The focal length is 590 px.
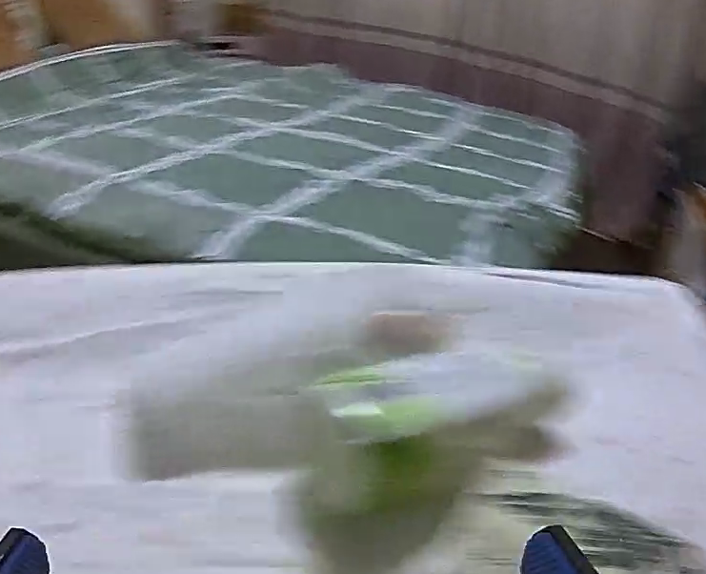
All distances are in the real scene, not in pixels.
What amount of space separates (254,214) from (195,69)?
1.533 metres

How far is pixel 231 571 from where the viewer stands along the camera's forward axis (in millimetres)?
206

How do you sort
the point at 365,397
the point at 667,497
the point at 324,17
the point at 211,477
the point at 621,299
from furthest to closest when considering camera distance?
the point at 324,17
the point at 621,299
the point at 667,497
the point at 211,477
the point at 365,397

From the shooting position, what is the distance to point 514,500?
0.225 m

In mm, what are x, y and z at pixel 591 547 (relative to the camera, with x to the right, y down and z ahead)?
(99, 99, 205)

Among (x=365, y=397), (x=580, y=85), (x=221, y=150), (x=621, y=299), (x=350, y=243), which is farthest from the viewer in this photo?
(x=580, y=85)

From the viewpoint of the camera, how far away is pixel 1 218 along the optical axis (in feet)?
3.201

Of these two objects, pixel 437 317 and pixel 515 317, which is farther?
pixel 515 317

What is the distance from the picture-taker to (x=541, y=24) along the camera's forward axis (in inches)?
104.55

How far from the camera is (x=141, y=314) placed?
0.327 metres

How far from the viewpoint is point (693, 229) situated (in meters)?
1.725

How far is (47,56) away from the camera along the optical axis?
1.890 m

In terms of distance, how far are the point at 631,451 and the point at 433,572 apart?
159 mm

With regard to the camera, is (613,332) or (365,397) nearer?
(365,397)

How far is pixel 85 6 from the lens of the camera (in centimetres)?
212.5

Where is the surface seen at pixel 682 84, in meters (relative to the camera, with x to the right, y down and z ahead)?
(1.646, -1.052, 2.465)

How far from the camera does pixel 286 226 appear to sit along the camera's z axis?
3.067 feet

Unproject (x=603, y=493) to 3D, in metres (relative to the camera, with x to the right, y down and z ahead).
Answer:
(0.135, 0.102, 0.275)

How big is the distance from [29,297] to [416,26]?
9.807 ft

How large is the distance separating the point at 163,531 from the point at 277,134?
1317 millimetres

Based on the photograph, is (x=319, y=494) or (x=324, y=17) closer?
(x=319, y=494)

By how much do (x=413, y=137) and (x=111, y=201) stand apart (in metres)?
0.893

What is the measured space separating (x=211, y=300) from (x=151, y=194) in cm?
73.7
